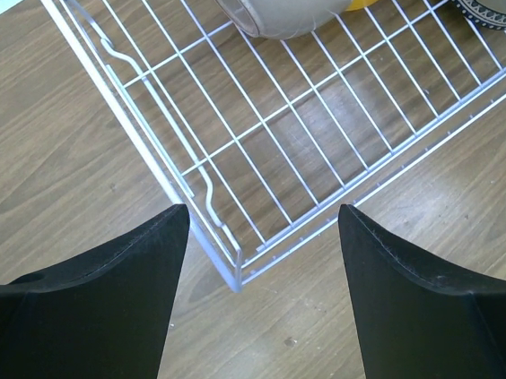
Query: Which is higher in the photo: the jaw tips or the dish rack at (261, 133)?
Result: the dish rack at (261, 133)
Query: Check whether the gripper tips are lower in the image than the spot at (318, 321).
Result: no
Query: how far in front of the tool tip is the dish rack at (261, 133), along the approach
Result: about 160 mm
